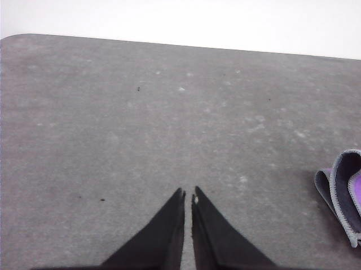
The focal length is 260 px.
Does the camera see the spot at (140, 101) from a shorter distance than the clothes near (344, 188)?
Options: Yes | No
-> No
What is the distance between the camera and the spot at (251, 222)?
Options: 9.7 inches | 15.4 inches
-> 9.7 inches
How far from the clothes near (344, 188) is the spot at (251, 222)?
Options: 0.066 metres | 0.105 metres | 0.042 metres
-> 0.105 metres
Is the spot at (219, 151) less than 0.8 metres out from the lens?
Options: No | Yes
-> Yes
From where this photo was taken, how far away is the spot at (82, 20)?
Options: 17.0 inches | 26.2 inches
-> 26.2 inches
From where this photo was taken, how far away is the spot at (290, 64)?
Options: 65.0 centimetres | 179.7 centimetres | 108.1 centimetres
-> 65.0 centimetres
